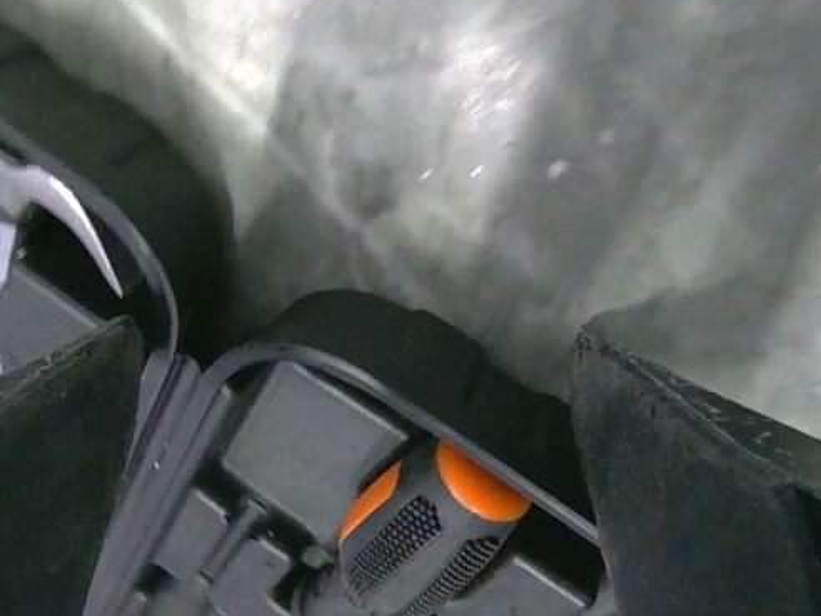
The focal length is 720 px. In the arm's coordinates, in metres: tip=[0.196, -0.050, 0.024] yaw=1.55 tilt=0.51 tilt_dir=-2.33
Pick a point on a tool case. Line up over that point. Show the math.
Tool case: pixel (281, 429)
Where the gripper would land: (355, 334)
Error right in the picture ≈ -0.021 m
Error up in the picture ≈ -0.037 m
Picture right, in the arm's axes = (cos(yaw), sin(yaw)) = (cos(1.55), sin(1.55)) = (0.021, 1.000)
Picture up, in the arm's axes = (-sin(yaw), cos(yaw)) = (-1.000, 0.021)
Move = error right · picture right + error up · picture up = -0.021 · (0.021, 1.000) + (-0.037) · (-1.000, 0.021) = (0.037, -0.022) m
New position = tip + move = (0.196, -0.050) + (0.037, -0.022) = (0.233, -0.072) m
Length of the move = √(0.037² + (-0.022)²) = 0.043 m
Lined up already (within 0.02 m)? 0.043 ≥ 0.02, so no
